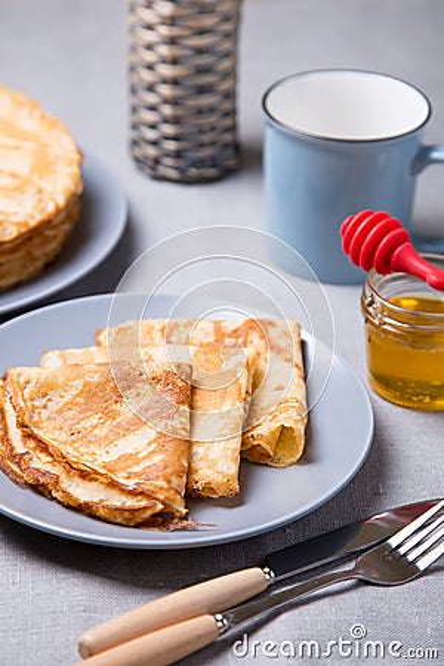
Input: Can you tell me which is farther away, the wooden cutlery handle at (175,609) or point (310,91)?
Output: Point (310,91), by depth.
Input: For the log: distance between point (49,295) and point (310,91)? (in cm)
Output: approx 24.4 cm
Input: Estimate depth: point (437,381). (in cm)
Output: Point (437,381) sits about 94.3 cm away.
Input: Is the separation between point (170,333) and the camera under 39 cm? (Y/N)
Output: N
